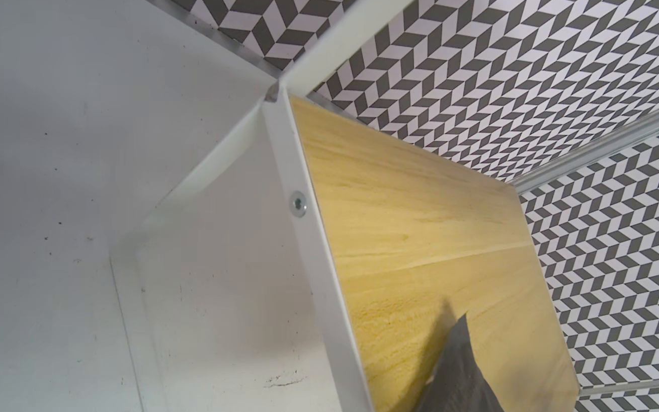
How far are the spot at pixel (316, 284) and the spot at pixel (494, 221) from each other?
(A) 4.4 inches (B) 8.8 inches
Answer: (B)
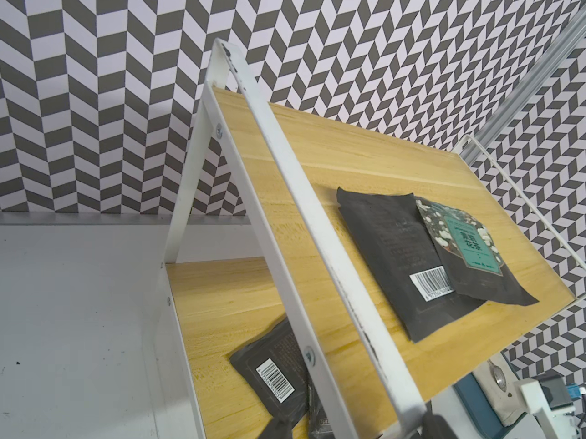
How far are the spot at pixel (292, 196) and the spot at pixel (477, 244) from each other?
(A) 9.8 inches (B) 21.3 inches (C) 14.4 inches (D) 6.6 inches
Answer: (D)
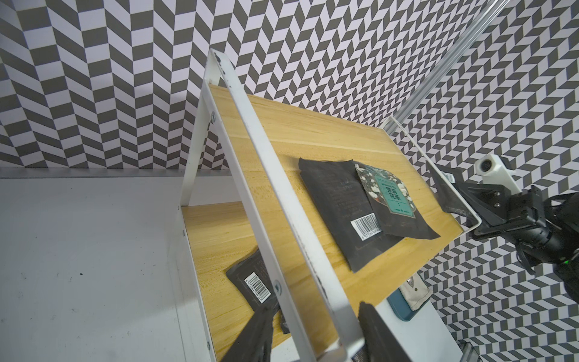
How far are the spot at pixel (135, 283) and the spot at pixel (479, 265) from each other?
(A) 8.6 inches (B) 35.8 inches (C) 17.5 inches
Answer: (B)
